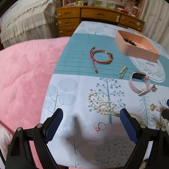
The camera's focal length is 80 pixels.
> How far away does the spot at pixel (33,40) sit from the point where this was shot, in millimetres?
About 527mm from the camera.
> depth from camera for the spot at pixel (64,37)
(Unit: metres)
Looks like 0.514m.
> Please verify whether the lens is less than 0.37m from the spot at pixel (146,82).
yes
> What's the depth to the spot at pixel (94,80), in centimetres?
It's roughly 18.6cm from the lens.
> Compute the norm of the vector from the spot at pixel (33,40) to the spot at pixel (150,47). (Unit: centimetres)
Around 84.5cm, point to point.
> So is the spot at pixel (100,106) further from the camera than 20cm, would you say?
no
